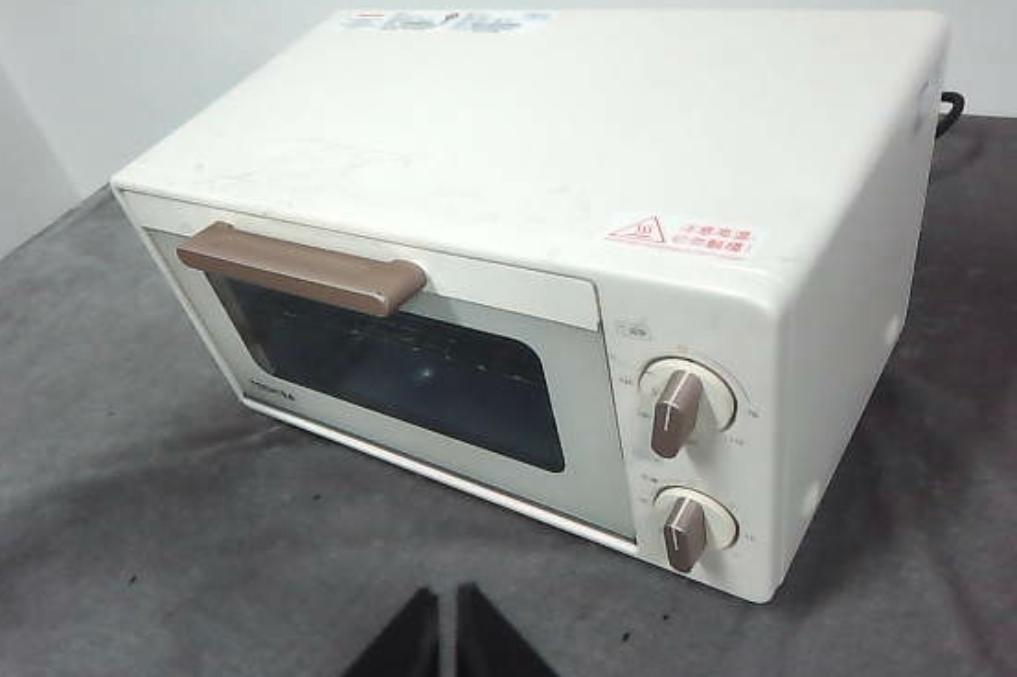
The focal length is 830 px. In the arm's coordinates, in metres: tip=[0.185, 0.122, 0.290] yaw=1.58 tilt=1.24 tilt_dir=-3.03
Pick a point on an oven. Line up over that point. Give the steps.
Oven: at (576, 273)
Going straight down, the gripper lands: below the picture
Error right in the picture ≈ 0.030 m
Error up in the picture ≈ 0.182 m
Picture right, in the arm's axes = (cos(yaw), sin(yaw)) = (cos(1.58), sin(1.58)) = (-0.009, 1.000)
Picture up, in the arm's axes = (-sin(yaw), cos(yaw)) = (-1.000, -0.009)
Move = error right × picture right + error up × picture up = 0.030 × (-0.009, 1.000) + 0.182 × (-1.000, -0.009) = (-0.182, 0.028) m
New position = tip + move = (0.185, 0.122) + (-0.182, 0.028) = (0.003, 0.150) m
Distance to move = √((-0.182)² + 0.028²) = 0.184 m
Lined up already (within 0.02 m)? 0.184 ≥ 0.02, so no
